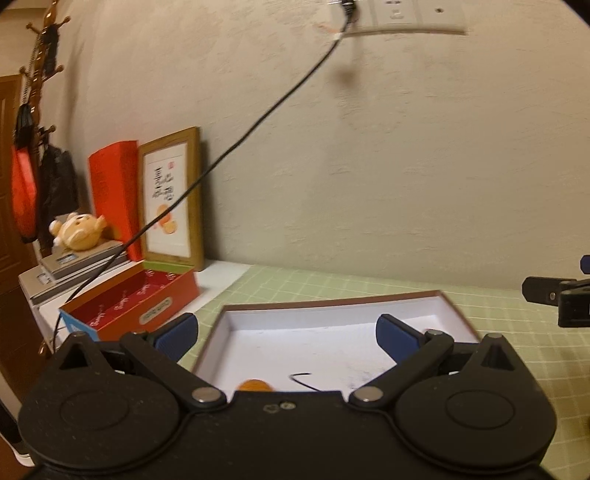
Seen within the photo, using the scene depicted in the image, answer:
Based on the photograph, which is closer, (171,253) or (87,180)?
(171,253)

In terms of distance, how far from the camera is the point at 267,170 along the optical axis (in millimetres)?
577

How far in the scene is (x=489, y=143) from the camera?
1.197ft

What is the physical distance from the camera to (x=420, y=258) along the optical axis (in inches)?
19.41

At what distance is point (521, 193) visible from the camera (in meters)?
0.360

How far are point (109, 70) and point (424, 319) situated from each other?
4.042ft

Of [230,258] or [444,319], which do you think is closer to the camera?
[444,319]

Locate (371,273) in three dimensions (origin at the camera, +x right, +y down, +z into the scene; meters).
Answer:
(0.169, 0.050, 0.548)

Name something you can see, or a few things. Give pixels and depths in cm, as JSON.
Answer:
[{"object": "tray", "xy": [332, 306], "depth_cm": 38.0}]

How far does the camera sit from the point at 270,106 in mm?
522

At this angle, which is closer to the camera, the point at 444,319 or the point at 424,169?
the point at 444,319

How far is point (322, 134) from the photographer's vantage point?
499 mm

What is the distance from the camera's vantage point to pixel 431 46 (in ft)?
1.132

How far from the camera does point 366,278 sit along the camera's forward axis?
51.4 cm

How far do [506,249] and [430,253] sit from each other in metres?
0.161

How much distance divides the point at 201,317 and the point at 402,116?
498 mm

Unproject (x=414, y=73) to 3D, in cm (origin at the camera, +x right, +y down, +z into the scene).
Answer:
(22.5, -31.5, 38.2)

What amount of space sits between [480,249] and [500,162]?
16.9 cm
